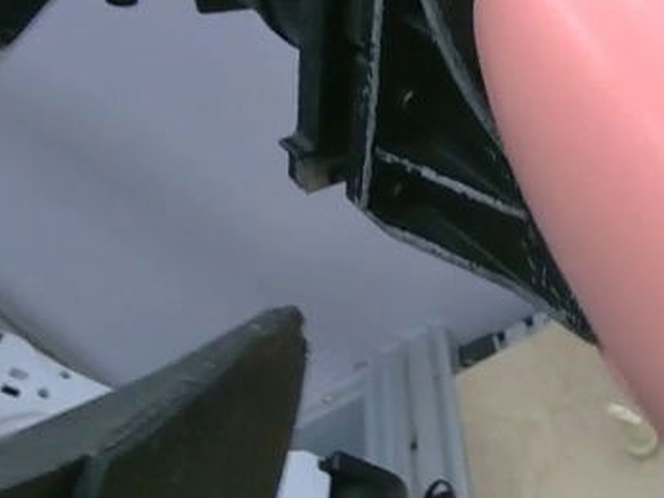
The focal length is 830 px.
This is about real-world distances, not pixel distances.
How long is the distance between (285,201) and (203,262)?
94 millimetres

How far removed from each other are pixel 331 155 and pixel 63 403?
257 millimetres

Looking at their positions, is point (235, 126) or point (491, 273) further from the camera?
point (235, 126)

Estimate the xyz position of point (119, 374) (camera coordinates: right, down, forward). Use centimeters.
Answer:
(-18.8, 11.5, 83.0)

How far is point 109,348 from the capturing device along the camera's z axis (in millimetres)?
812

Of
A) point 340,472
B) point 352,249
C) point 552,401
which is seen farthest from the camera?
point 352,249

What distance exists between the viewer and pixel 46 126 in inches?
27.09

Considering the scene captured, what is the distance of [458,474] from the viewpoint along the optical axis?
64.0 centimetres

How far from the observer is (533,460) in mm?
608

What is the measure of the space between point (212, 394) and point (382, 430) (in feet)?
2.09

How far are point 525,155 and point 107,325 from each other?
0.68 meters

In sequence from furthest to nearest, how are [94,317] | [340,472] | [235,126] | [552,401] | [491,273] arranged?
[94,317]
[235,126]
[552,401]
[340,472]
[491,273]

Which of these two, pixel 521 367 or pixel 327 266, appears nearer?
pixel 521 367

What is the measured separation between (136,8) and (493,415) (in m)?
0.41

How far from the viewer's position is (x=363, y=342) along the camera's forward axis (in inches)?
31.57

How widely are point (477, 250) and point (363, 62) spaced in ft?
0.19

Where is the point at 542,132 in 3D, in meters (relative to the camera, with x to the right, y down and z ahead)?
(0.039, -0.021, 0.149)

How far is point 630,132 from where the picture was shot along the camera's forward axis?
0.433ft

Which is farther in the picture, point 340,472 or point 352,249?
point 352,249

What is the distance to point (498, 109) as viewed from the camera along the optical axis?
0.17m

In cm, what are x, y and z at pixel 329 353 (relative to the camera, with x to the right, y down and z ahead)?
(0.1, 9.9, 80.9)

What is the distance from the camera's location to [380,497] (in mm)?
494

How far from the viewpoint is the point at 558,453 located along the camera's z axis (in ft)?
1.96
